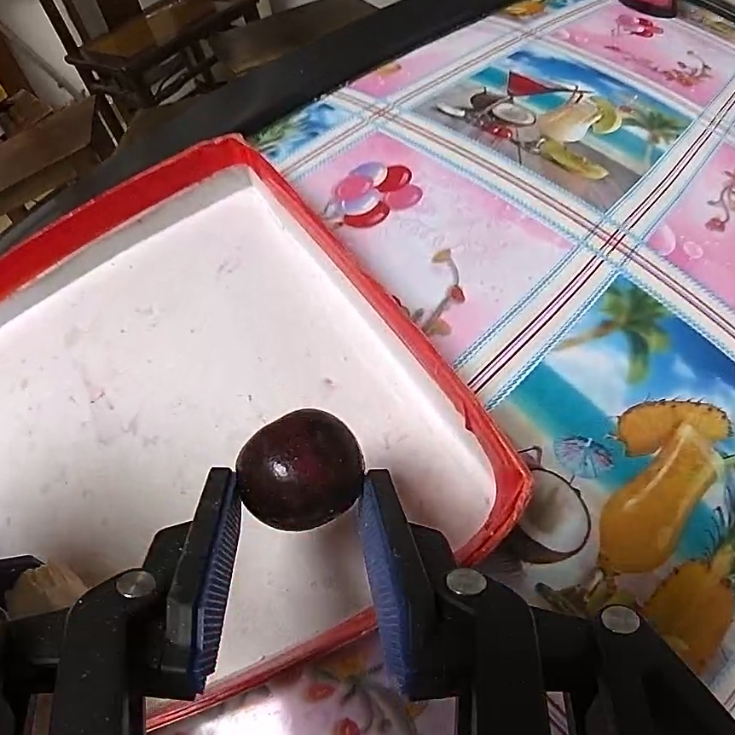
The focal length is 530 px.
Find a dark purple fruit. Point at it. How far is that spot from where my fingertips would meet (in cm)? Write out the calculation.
Where the fingertips would meet: pixel (299, 494), depth: about 12.9 cm
Dark purple fruit: pixel (298, 472), depth: about 11.2 cm
Forward = object depth - fingertip depth = 11.2 - 12.9 = -1.7 cm
Right of the fingertips: about -0.1 cm
Down from the fingertips: about -1.0 cm
Distance = sqrt(forward^2 + right^2 + down^2) = sqrt((-1.7)^2 + (-0.1)^2 + (-1.0)^2) = 2.0 cm
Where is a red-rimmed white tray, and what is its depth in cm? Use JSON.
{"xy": [56, 411], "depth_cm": 20.0}
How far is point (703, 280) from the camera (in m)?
0.17
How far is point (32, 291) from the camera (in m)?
0.24
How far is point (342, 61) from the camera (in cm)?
31.1
